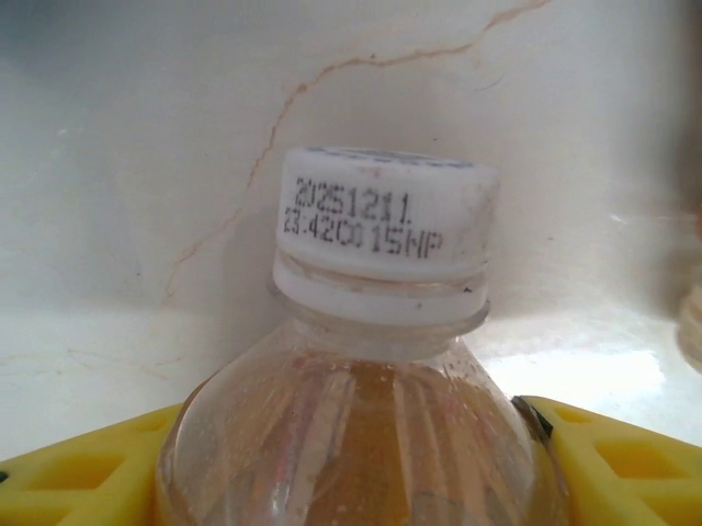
farther target (pixel (384, 390), pixel (112, 138)) ... Pixel (112, 138).
pixel (155, 467)-pixel (221, 148) closer to camera ... Pixel (155, 467).
pixel (29, 448) z-depth ... 13 centimetres.
camera-to-pixel (682, 377) distance ... 12 centimetres.
